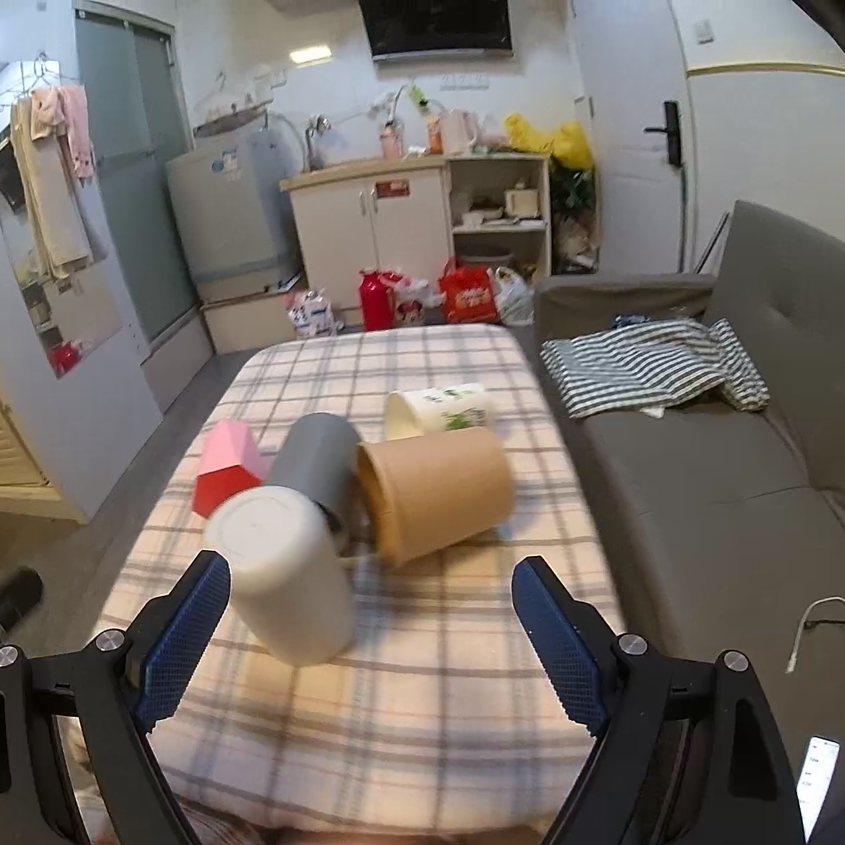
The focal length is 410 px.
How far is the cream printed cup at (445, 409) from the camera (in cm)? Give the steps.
Physical size ≈ 9.7 cm
Edges: (384, 417), (494, 404)
Size in the image = √((494 - 384)² + (417 - 404)²) = 111 px
Distance = focal length × physical size / size in the image = 410 × 9.7 / 111 = 35.8 cm
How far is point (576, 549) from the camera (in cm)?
26.5
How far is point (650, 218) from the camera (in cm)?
115.6
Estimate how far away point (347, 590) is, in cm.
22.8
